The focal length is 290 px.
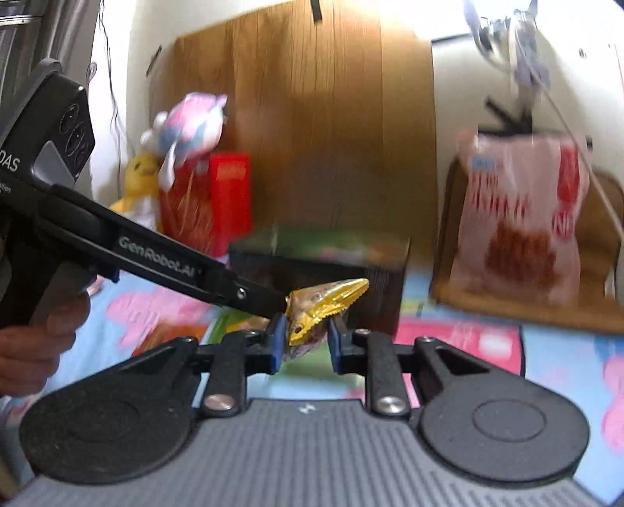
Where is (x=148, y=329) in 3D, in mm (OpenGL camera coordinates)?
(-184, -93, -299)

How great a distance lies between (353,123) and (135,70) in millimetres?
766

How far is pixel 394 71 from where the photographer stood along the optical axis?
39.9 cm

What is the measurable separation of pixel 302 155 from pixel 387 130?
0.168 meters

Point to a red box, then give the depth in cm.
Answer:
(218, 203), 51.0 cm

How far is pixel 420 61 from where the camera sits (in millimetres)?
376

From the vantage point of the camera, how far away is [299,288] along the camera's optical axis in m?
0.303

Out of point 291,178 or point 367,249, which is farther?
point 291,178

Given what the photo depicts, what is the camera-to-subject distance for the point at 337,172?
0.506 metres

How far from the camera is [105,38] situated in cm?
58.8

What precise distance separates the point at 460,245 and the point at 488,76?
0.292m

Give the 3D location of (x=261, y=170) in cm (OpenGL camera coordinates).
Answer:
(-8.8, 16.4, -58.2)

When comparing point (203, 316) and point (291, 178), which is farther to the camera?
point (291, 178)

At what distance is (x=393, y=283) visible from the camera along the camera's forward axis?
26.2 cm

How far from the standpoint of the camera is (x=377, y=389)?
6.2 cm

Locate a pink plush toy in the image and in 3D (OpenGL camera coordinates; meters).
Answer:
(187, 125), at (-0.224, 0.240, -0.491)

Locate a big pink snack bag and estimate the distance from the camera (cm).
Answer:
[523, 218], 30.6 cm

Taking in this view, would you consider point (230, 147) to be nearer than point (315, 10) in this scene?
No

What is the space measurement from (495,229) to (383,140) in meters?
0.228

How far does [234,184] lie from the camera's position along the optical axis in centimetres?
53.0
